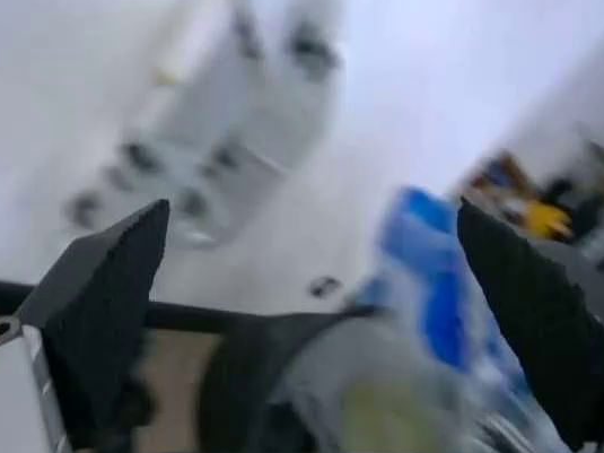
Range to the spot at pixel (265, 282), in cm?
65.6 centimetres
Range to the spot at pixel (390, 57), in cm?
43.6 centimetres
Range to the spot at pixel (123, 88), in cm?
33.6 centimetres
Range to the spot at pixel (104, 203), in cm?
32.8 centimetres
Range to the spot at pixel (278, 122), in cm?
41.4 centimetres
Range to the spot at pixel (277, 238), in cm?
58.5 centimetres
